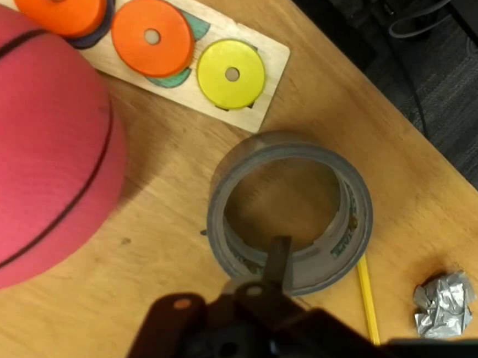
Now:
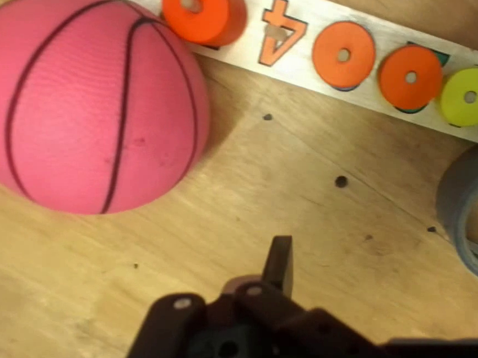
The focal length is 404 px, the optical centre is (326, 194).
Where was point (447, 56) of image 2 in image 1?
[208, 25]
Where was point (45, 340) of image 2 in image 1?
out of view
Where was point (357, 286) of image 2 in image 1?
[112, 304]
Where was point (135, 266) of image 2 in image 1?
out of view
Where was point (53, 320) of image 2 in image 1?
out of view
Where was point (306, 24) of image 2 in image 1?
out of view
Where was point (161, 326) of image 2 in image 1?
on the gripper
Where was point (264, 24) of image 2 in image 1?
out of view
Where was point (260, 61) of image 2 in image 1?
out of view
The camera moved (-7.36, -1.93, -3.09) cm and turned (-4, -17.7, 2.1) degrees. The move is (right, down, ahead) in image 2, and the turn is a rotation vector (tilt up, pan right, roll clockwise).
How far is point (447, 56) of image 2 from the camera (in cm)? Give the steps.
In image 1: (208, 25)
Lens distortion: small
Corrected for the turn = (208, 25) rotated by (4, 17.7, -2.1) degrees = (328, 1)
Parallax in x = 328 - 447 = -119 px
Pixels from centre = 328 - 326 = 2 px
Depth = (focal length * move right - pixels from centre * move ahead) / parallax = (404 * (-7.36) - 2 * (-3.09)) / (-119) = (-2973.44 - (-6.18)) / (-119) = -2967.26 / (-119) = 24.9 cm
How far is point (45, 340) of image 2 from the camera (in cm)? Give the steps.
In image 1: out of view, so can't triangulate
Depth: about 35.3 cm
